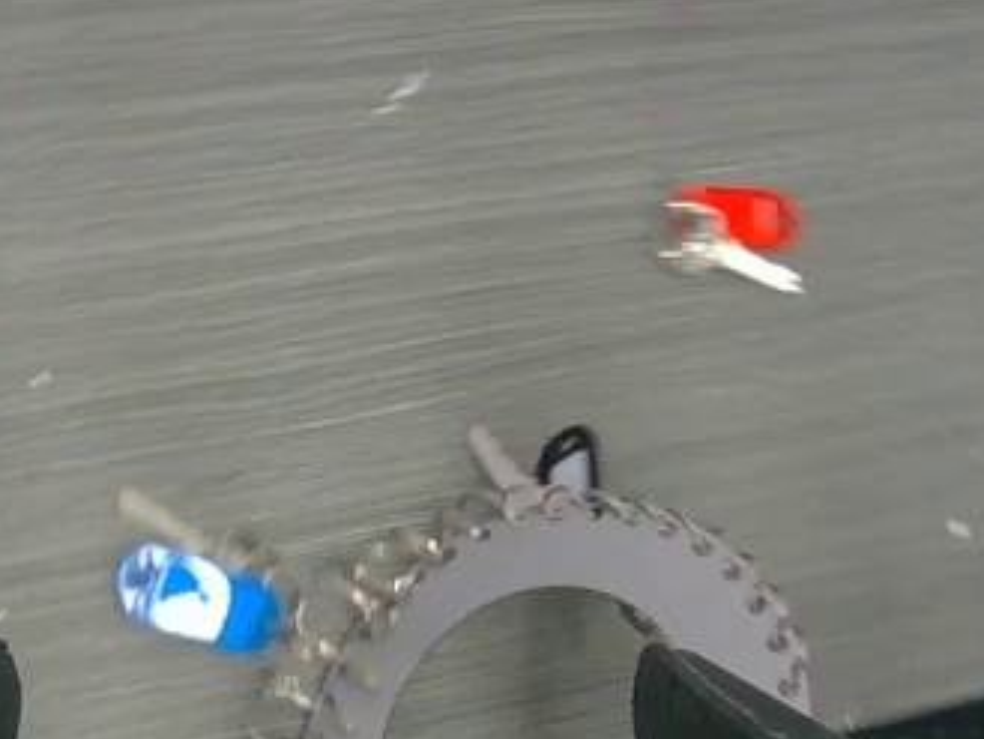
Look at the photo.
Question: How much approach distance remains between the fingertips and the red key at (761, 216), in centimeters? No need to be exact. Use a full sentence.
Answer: Moving straight along its axis, the tool tip reaches the level of the red key at (761, 216) after 26 cm.

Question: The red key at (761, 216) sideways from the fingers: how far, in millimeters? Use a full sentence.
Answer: The sideways correction needed to align the end effector with the red key at (761, 216) is 148 mm to the right.

